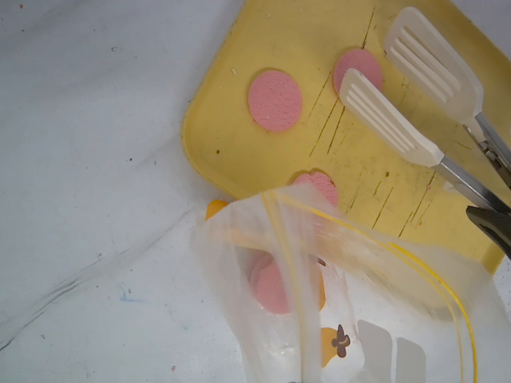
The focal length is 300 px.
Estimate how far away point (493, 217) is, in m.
0.211
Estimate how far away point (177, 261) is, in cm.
23.9
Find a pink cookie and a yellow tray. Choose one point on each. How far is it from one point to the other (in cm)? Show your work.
Pink cookie: pixel (275, 103), depth ~ 23.0 cm
Yellow tray: pixel (317, 9), depth ~ 22.9 cm
Offset across the image ~ 7.4 cm
Depth offset = 23.0 - 22.9 = 0.1 cm
Straight-line distance = sqrt(offset across the image**2 + depth offset**2) = sqrt(7.4**2 + 0.1**2) = 7.4 cm
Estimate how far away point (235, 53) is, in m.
0.221
